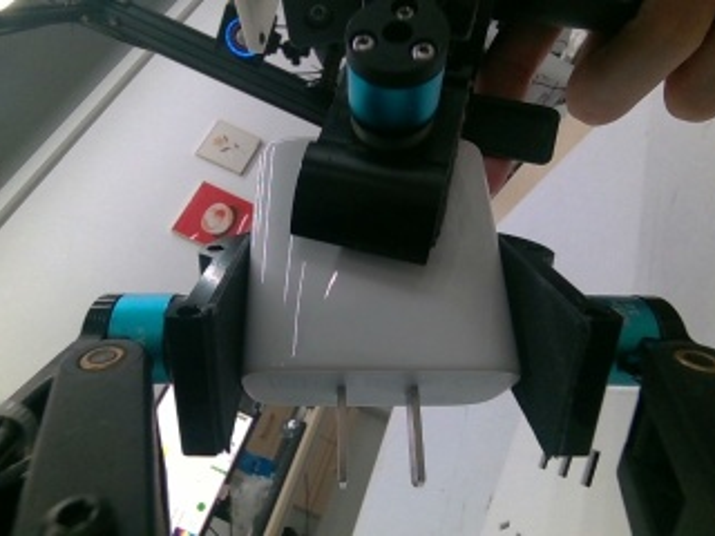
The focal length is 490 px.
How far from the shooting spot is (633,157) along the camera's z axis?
305 millimetres

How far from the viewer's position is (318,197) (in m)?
0.088

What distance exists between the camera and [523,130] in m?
0.147

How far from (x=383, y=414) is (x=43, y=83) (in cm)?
332.6

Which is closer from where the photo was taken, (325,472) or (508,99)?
(508,99)

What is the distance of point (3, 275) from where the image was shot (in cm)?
294.9

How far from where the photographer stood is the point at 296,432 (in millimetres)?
1664

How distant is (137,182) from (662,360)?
3.707 m

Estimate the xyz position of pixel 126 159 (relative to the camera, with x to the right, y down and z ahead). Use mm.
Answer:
(-1665, -780, 3385)

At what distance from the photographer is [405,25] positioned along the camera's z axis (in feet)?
0.293

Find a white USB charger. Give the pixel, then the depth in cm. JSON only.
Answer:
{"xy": [369, 302], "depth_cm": 8.1}

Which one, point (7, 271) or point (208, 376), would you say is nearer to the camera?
point (208, 376)

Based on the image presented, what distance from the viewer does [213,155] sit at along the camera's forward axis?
3561 mm

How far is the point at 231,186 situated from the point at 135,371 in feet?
11.871

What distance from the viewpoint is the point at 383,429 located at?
2040mm

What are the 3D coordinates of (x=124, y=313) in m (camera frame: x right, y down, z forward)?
(-0.038, 0.007, 0.077)

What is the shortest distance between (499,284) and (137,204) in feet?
11.830

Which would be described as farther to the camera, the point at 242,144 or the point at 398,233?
the point at 242,144
